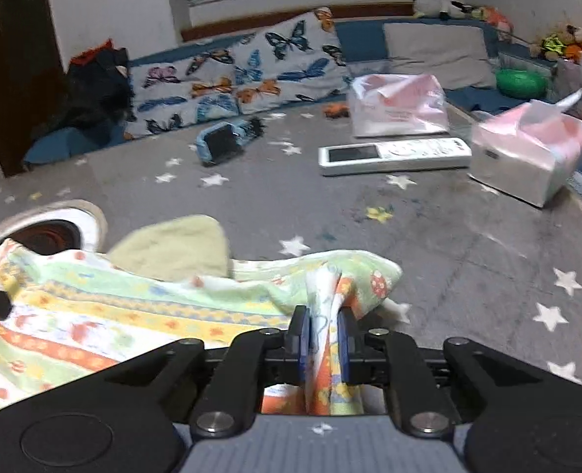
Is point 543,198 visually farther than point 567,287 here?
Yes

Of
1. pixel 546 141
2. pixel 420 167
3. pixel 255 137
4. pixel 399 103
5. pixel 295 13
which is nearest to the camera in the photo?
pixel 546 141

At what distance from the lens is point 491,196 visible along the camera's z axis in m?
0.294

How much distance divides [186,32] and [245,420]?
2429 millimetres

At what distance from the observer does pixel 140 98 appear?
5.720ft

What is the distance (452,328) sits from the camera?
7.64 inches

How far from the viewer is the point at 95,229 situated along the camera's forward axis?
0.354 meters

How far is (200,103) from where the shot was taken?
170.6cm

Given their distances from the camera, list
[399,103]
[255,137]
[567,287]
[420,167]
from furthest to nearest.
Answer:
[255,137]
[399,103]
[420,167]
[567,287]

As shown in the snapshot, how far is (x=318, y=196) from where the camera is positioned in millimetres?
335

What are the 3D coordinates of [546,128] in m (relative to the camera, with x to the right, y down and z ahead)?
(0.224, -0.095, 0.255)

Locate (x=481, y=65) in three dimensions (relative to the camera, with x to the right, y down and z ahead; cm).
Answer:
(103.2, -94.6, 165.0)

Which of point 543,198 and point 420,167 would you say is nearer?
point 543,198

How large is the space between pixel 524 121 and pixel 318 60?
1678 millimetres

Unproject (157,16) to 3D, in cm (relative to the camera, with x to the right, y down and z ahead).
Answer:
(-81.0, -127.2, 176.0)

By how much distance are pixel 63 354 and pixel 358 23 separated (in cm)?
205.9

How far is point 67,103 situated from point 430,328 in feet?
5.928

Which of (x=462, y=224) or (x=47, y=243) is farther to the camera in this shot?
(x=47, y=243)

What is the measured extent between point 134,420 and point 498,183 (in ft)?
1.098

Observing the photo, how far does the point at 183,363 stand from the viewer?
0.080m

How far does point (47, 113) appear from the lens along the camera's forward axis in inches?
79.24

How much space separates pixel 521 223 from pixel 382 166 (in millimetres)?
147

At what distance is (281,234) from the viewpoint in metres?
0.296
